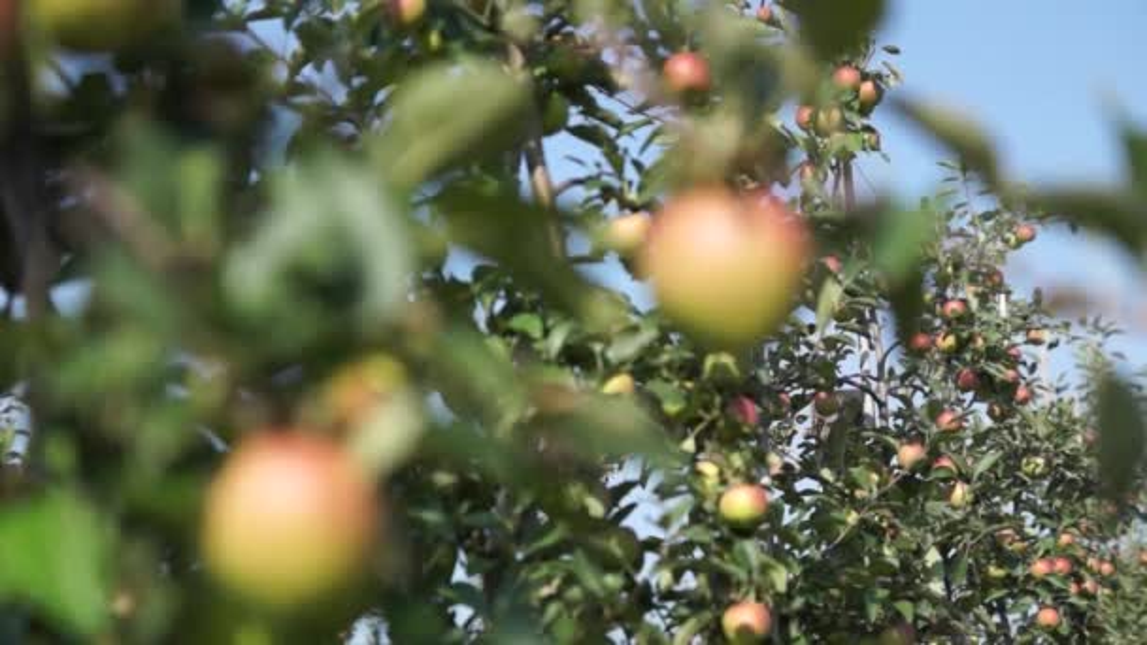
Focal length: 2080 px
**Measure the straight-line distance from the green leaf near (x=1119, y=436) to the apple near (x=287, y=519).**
approximately 36.5 centimeters

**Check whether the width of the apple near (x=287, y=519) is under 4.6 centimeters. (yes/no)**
no

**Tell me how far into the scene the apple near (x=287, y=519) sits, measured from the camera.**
approximately 90.2 centimeters

